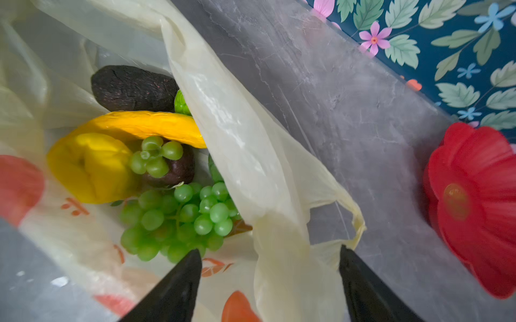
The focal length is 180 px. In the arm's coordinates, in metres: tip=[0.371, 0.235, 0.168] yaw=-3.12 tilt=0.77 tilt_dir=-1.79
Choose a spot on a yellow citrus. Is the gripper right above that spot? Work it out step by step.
Yellow citrus: at (89, 167)
Spot straight below the gripper: (241, 229)
Gap right in the picture ~ -0.147 m
Gap up in the picture ~ 0.060 m
Picture right, in the arm's axes = (cos(yaw), sin(yaw)) = (cos(-3.12), sin(-3.12)) = (-1.000, -0.022)
Picture up, in the arm's axes = (-sin(yaw), cos(yaw)) = (0.022, -1.000)
Move = gap right * picture right + gap up * picture up = -0.147 * (-1.000, -0.022) + 0.060 * (0.022, -1.000) = (0.148, -0.057) m
New position = tip + move = (0.371, 0.235) + (0.148, -0.057) = (0.519, 0.178) m
Distance to move = sqrt(0.148**2 + (-0.057)**2) = 0.159 m
Lined up (within 0.02 m)? 0.159 >= 0.02, so no
